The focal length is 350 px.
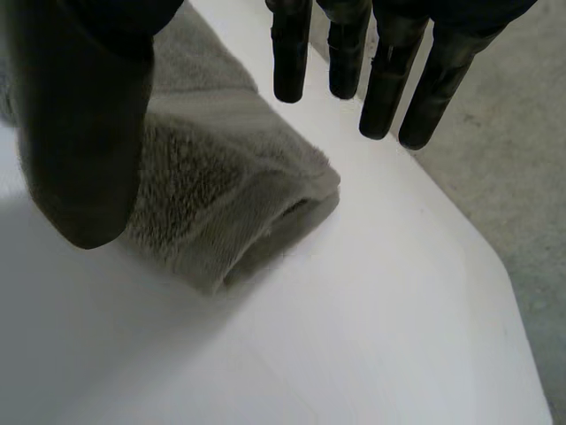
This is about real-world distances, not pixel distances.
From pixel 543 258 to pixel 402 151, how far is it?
0.30 meters

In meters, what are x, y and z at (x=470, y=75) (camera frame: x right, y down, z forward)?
(0.297, -0.208, 0.538)

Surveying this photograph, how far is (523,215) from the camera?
22.67 inches

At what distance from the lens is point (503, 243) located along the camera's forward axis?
23.84 inches

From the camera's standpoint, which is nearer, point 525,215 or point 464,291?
point 464,291

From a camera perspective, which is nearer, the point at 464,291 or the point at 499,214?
the point at 464,291

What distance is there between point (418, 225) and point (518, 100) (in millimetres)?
285

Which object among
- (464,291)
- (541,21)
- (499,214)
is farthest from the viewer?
(499,214)

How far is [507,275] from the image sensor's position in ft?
1.84

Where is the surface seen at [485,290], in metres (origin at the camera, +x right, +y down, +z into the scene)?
(0.270, 0.106, 0.453)

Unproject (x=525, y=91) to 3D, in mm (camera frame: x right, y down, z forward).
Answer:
(368, -176, 516)

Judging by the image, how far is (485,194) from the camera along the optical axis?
23.20 inches

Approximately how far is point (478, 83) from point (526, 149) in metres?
0.13

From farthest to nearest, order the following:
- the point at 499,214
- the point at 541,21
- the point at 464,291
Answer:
the point at 499,214, the point at 541,21, the point at 464,291

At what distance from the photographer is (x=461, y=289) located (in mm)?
393

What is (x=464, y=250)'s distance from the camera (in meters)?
0.50

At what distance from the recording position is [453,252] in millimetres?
455

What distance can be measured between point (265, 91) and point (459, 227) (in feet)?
1.20

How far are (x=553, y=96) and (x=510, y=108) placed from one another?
5.3cm

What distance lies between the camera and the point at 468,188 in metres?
0.60

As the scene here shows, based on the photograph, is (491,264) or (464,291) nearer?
(464,291)

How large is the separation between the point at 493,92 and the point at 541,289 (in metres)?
0.36

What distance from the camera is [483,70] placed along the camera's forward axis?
0.53 m
